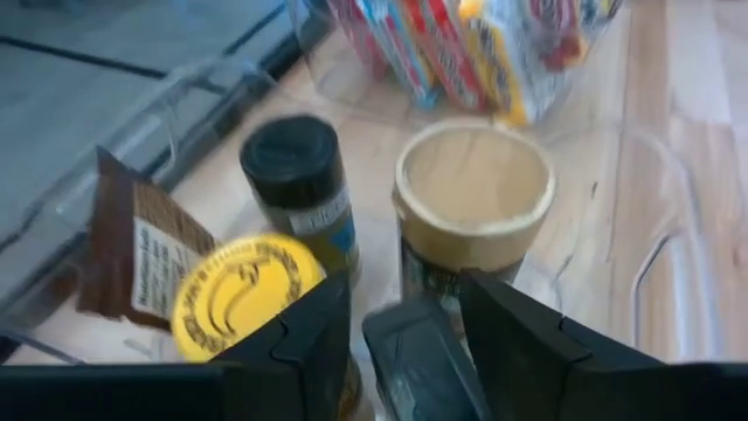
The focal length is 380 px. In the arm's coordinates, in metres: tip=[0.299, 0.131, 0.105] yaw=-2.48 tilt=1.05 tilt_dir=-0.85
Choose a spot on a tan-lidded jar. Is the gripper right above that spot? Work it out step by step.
Tan-lidded jar: at (475, 192)
Spot straight below the gripper: (414, 328)
Gap right in the image ≈ 0.026 m
Gap up in the image ≈ 0.041 m
Image right, in the arm's axes = (cos(yaw), sin(yaw)) = (cos(-2.48), sin(-2.48)) = (-0.789, -0.614)
Image up, in the arm's axes = (-sin(yaw), cos(yaw)) = (0.614, -0.789)
Move = gap right * image right + gap up * image up = 0.026 * (-0.789, -0.614) + 0.041 * (0.614, -0.789) = (0.005, -0.048) m
New position = tip + move = (0.299, 0.131) + (0.005, -0.048) = (0.304, 0.083) m
Length of the move = sqrt(0.005^2 + (-0.048)^2) = 0.048 m
Lined up (within 0.02 m)? 0.048 >= 0.02, so no
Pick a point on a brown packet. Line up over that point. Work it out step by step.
Brown packet: at (129, 253)
Spot straight below the gripper: (414, 328)
Gap right in the image ≈ -0.100 m
Gap up in the image ≈ 0.020 m
Image right, in the arm's axes = (cos(yaw), sin(yaw)) = (cos(-2.48), sin(-2.48)) = (-0.789, -0.614)
Image up, in the arm's axes = (-sin(yaw), cos(yaw)) = (0.614, -0.789)
Move = gap right * image right + gap up * image up = -0.100 * (-0.789, -0.614) + 0.020 * (0.614, -0.789) = (0.091, 0.046) m
New position = tip + move = (0.299, 0.131) + (0.091, 0.046) = (0.390, 0.177) m
Length of the move = sqrt(0.091^2 + 0.046^2) = 0.102 m
Lined up before the move (within 0.02 m)? 0.102 >= 0.02, so no
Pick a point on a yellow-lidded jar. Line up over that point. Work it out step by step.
Yellow-lidded jar: at (244, 291)
Spot straight below the gripper: (414, 328)
Gap right in the image ≈ -0.053 m
Gap up in the image ≈ 0.002 m
Image right, in the arm's axes = (cos(yaw), sin(yaw)) = (cos(-2.48), sin(-2.48)) = (-0.789, -0.614)
Image up, in the arm's axes = (-sin(yaw), cos(yaw)) = (0.614, -0.789)
Move = gap right * image right + gap up * image up = -0.053 * (-0.789, -0.614) + 0.002 * (0.614, -0.789) = (0.043, 0.031) m
New position = tip + move = (0.299, 0.131) + (0.043, 0.031) = (0.342, 0.162) m
Length of the move = sqrt(0.043^2 + 0.031^2) = 0.053 m
Lined up before the move (within 0.02 m)? 0.053 >= 0.02, so no
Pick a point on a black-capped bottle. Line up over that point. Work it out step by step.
Black-capped bottle: at (302, 176)
Spot straight below the gripper: (414, 328)
Gap right in the image ≈ -0.044 m
Gap up in the image ≈ 0.059 m
Image right, in the arm's axes = (cos(yaw), sin(yaw)) = (cos(-2.48), sin(-2.48)) = (-0.789, -0.614)
Image up, in the arm's axes = (-sin(yaw), cos(yaw)) = (0.614, -0.789)
Move = gap right * image right + gap up * image up = -0.044 * (-0.789, -0.614) + 0.059 * (0.614, -0.789) = (0.071, -0.020) m
New position = tip + move = (0.299, 0.131) + (0.071, -0.020) = (0.370, 0.111) m
Length of the move = sqrt(0.071^2 + (-0.020)^2) = 0.074 m
Lined up before the move (within 0.02 m)? 0.074 >= 0.02, so no
